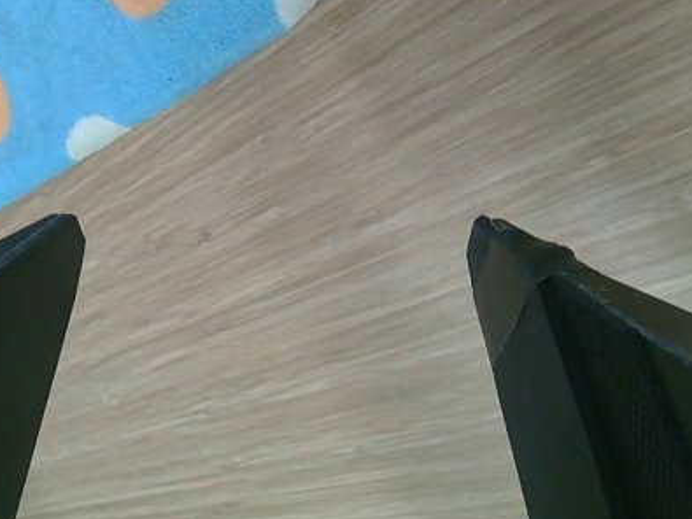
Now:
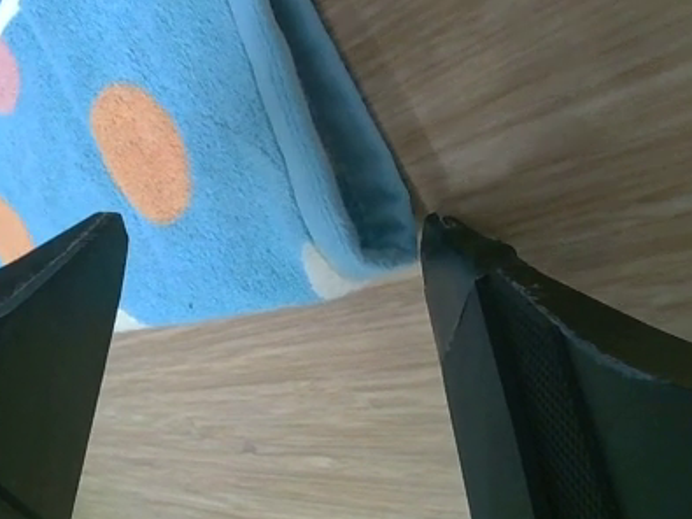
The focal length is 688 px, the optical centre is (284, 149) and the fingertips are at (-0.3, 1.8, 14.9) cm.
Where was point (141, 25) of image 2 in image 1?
out of view
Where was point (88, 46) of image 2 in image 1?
out of view
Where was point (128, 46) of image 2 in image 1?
out of view
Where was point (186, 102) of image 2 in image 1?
out of view
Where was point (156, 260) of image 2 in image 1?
[140, 54]
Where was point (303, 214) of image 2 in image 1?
out of view
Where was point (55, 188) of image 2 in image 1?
[43, 24]
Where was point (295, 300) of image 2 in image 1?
[261, 36]
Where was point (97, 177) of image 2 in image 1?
out of view
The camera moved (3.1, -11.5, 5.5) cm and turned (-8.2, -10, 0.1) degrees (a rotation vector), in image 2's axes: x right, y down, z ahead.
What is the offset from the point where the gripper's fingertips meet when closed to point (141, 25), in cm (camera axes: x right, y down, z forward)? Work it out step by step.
Same point in image 1: out of view, so can't triangulate
Estimated depth ≈ 18.3 cm
Right of the camera = (x - centre x) * depth / focal length = (141 - 284) * 18.3 / 688 = -3.8 cm
Down from the camera = (y - centre y) * depth / focal length = (25 - 149) * 18.3 / 688 = -3.3 cm
Offset = (right, down, depth) - fingertips = (-3.8, -3.3, 18.3) - (-0.3, 1.8, 14.9) = (-3.5, -5.1, 3.4) cm
If I closed now, would that point be between the fingertips? no
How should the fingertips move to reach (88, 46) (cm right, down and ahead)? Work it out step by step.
Same point in image 1: out of view, so can't triangulate
Estimated depth ≈ 20.3 cm
Right of the camera = (x - centre x) * depth / focal length = (88 - 284) * 20.3 / 688 = -5.8 cm
Down from the camera = (y - centre y) * depth / focal length = (46 - 149) * 20.3 / 688 = -3.0 cm
Offset = (right, down, depth) - fingertips = (-5.8, -3.0, 20.3) - (-0.3, 1.8, 14.9) = (-5.5, -4.8, 5.4) cm
If I closed now, would that point be between the fingertips? no
